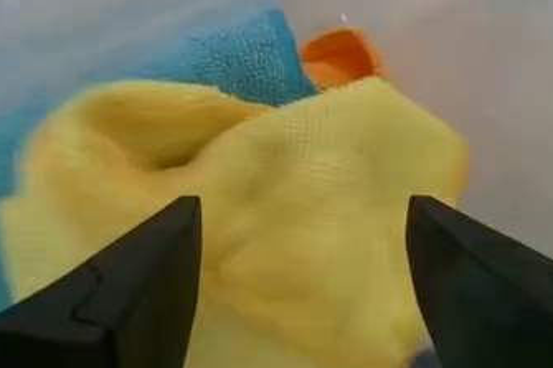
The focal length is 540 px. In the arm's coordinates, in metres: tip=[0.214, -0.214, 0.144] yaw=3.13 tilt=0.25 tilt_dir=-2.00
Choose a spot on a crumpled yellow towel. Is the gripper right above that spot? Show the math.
Crumpled yellow towel: at (276, 240)
Going straight down, the gripper lands at: (288, 188)
Error right in the image ≈ -0.003 m
Error up in the image ≈ -0.013 m
Image right, in the arm's axes = (cos(yaw), sin(yaw)) = (cos(3.13), sin(3.13)) = (-1.000, 0.012)
Image up, in the arm's axes = (-sin(yaw), cos(yaw)) = (-0.012, -1.000)
Move = error right × image right + error up × image up = -0.003 × (-1.000, 0.012) + (-0.013) × (-0.012, -1.000) = (0.003, 0.013) m
New position = tip + move = (0.214, -0.214) + (0.003, 0.013) = (0.217, -0.201) m
Distance to move = √(0.003² + 0.013²) = 0.013 m
Lined up (within 0.02 m)? 0.013 < 0.02, so yes
